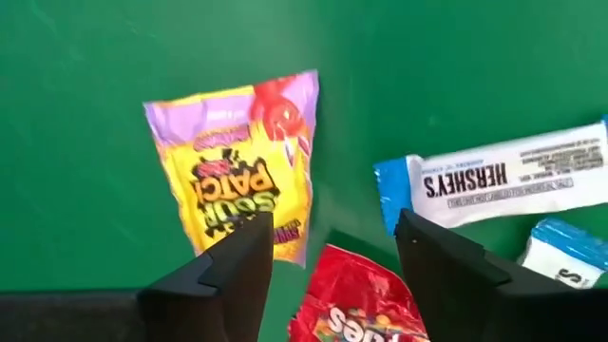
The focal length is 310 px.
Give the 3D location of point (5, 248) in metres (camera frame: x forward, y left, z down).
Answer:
(0.175, 0.174, 0.043)

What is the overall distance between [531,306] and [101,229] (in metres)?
0.186

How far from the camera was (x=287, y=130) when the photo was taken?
127 mm

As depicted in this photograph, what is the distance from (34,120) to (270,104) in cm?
12.6

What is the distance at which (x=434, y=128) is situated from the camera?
0.426 feet

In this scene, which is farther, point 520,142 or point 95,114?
point 95,114

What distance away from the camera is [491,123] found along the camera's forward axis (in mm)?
126

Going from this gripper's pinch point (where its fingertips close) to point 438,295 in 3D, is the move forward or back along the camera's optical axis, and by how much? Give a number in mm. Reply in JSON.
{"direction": "back", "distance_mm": 31}

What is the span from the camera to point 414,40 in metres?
0.124

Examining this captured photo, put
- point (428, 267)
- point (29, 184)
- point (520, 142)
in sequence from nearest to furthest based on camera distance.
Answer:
point (428, 267) → point (520, 142) → point (29, 184)

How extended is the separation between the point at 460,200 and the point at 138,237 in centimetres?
15.7

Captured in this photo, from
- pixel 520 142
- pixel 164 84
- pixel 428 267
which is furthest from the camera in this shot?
pixel 164 84

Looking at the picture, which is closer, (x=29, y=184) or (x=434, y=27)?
(x=434, y=27)

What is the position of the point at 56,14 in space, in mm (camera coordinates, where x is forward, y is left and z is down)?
(143, 118, -73)

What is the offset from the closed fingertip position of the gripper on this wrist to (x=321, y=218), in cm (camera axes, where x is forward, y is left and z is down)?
(3.5, 0.5, 0.3)

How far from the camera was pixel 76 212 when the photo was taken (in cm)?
16.3

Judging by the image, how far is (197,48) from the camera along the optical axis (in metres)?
0.137

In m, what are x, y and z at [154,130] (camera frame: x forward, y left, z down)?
(0.140, 0.070, -0.019)

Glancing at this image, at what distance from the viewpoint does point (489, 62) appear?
0.401 ft

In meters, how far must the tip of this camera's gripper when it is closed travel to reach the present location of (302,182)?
0.027

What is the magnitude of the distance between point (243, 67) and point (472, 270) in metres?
0.116

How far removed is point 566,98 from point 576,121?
1.0cm

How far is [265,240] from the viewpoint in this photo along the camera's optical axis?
0.289 ft

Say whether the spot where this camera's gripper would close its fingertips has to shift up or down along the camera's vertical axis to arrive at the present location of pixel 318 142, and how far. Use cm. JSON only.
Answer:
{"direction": "up", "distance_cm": 3.2}

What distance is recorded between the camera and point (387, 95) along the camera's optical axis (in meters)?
0.130

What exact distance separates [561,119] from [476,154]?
0.037 m

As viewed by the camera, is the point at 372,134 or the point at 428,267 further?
the point at 372,134
